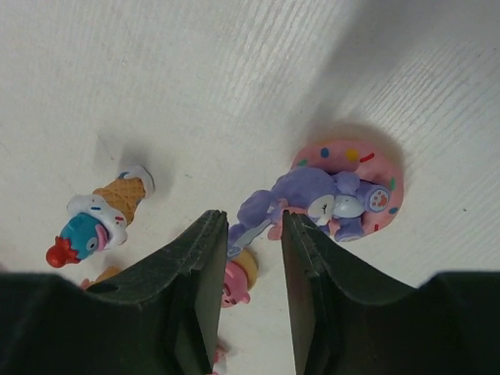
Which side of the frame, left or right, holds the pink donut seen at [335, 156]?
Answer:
Right
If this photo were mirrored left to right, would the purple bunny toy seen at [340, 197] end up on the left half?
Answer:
Yes
